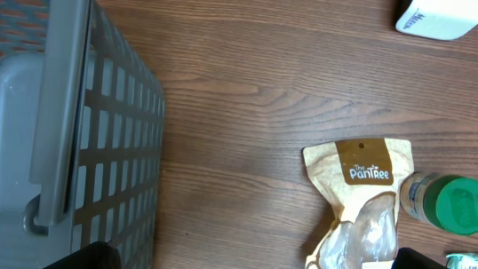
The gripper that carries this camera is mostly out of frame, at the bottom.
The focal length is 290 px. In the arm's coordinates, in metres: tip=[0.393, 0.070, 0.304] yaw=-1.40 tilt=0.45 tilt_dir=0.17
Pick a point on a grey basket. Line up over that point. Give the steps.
Grey basket: at (67, 105)
Where the gripper would land: (252, 179)
Gap right in the image ~ -0.091 m
Gap up in the image ~ 0.058 m
Image right, in the arm's axes = (cos(yaw), sin(yaw)) = (cos(-1.40), sin(-1.40)) = (0.170, -0.985)
Image up, in the arm's axes = (-sin(yaw), cos(yaw)) = (0.985, 0.170)
Move = gap right * image right + gap up * image up = -0.091 * (0.170, -0.985) + 0.058 * (0.985, 0.170) = (0.042, 0.099) m
Goal = tip + move = (0.393, 0.070) + (0.042, 0.099) = (0.435, 0.169) m
Length of the move = sqrt(0.042**2 + 0.099**2) = 0.108 m
Lined up before the move (within 0.02 m)? 0.108 >= 0.02, so no
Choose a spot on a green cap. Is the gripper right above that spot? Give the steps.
Green cap: at (458, 198)
Where the gripper would land: (252, 179)
Gap right in the image ~ 0.233 m
Gap up in the image ~ -0.011 m
Image right, in the arm's axes = (cos(yaw), sin(yaw)) = (cos(-1.40), sin(-1.40)) = (0.170, -0.985)
Image up, in the arm's axes = (-sin(yaw), cos(yaw)) = (0.985, 0.170)
Move = gap right * image right + gap up * image up = 0.233 * (0.170, -0.985) + (-0.011) * (0.985, 0.170) = (0.029, -0.231) m
Goal = tip + move = (0.393, 0.070) + (0.029, -0.231) = (0.422, -0.161) m
Length of the move = sqrt(0.029**2 + (-0.231)**2) = 0.233 m
Lined up (within 0.02 m)? 0.233 >= 0.02, so no
